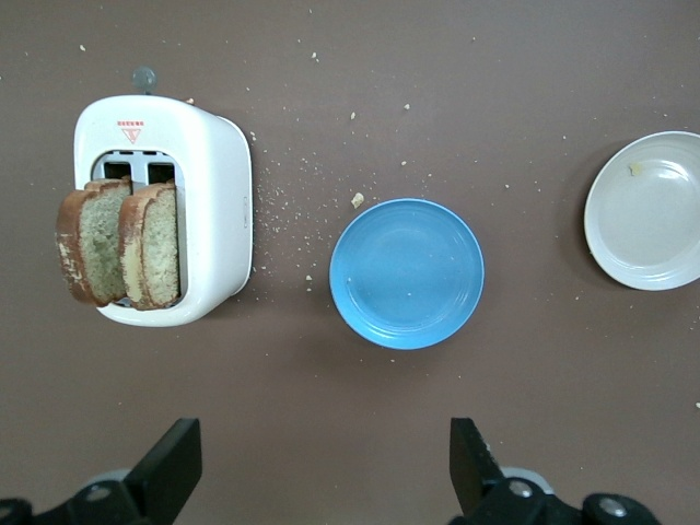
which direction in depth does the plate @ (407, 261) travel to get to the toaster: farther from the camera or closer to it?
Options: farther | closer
closer
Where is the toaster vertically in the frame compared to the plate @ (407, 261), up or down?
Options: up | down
up
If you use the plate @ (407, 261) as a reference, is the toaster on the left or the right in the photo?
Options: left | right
left
